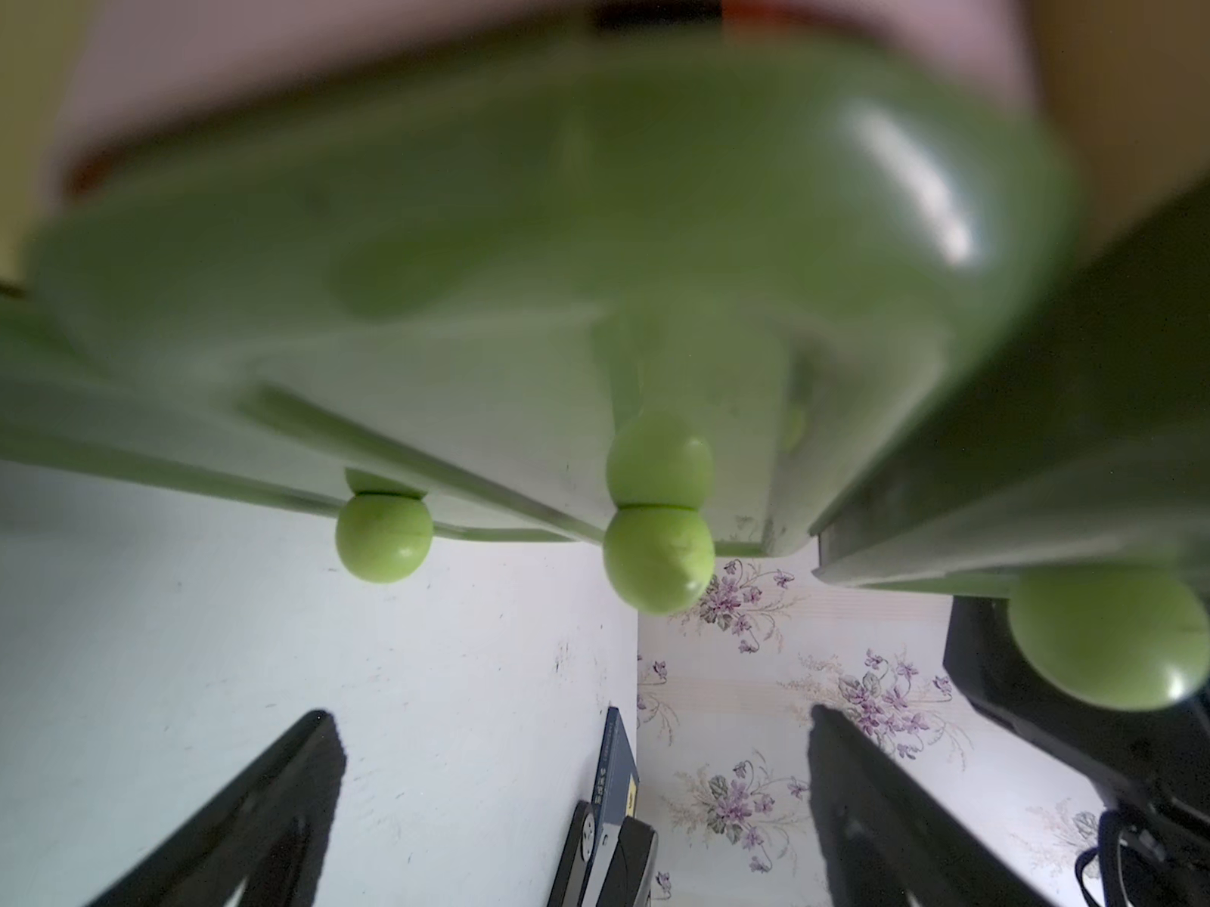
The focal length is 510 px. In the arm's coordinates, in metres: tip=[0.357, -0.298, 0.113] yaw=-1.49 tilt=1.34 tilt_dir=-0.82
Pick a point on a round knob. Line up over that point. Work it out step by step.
Round knob: pixel (395, 546)
Where the gripper would land: (185, 694)
Gap right in the image ≈ 0.007 m
Gap up in the image ≈ 0.033 m
Image right, in the arm's axes = (cos(yaw), sin(yaw)) = (cos(-1.49), sin(-1.49)) = (0.081, -0.997)
Image up, in the arm's axes = (-sin(yaw), cos(yaw)) = (0.997, 0.081)
Move = gap right * image right + gap up * image up = 0.007 * (0.081, -0.997) + 0.033 * (0.997, 0.081) = (0.033, -0.004) m
New position = tip + move = (0.357, -0.298) + (0.033, -0.004) = (0.390, -0.302) m
Length of the move = sqrt(0.033^2 + (-0.004)^2) = 0.033 m
Lined up already (within 0.02 m)? 0.033 >= 0.02, so no
